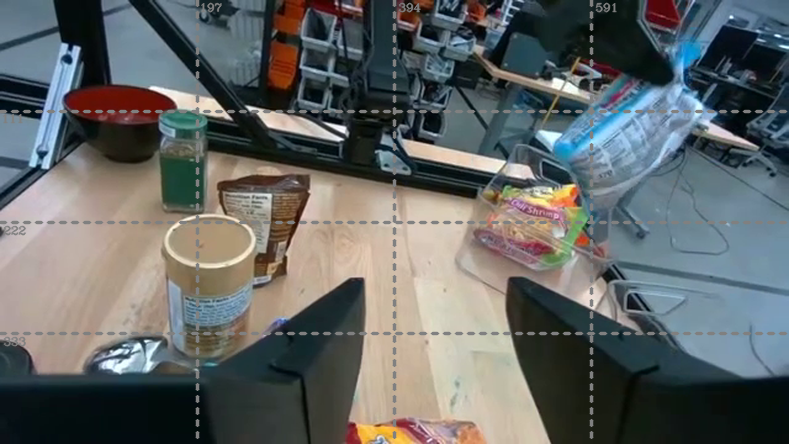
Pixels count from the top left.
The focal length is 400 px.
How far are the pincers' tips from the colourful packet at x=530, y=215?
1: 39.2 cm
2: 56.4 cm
1: 39.2 cm
